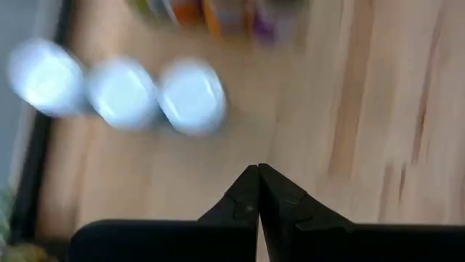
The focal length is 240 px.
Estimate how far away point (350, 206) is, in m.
0.311
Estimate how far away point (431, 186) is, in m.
0.312
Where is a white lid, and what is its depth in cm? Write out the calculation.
Pixel: (123, 91)
Edge pixels: (90, 99), (157, 89)
Apparent span = sqrt((157 - 90)^2 + (99 - 89)^2) = 68 px
Physical span ≈ 4.7 cm
Distance from the camera = focal length * physical span / apparent span = 240 * 4.7 / 68 = 16.6 cm
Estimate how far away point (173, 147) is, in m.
0.270
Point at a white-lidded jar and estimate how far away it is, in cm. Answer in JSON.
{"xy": [46, 73], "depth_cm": 16.5}
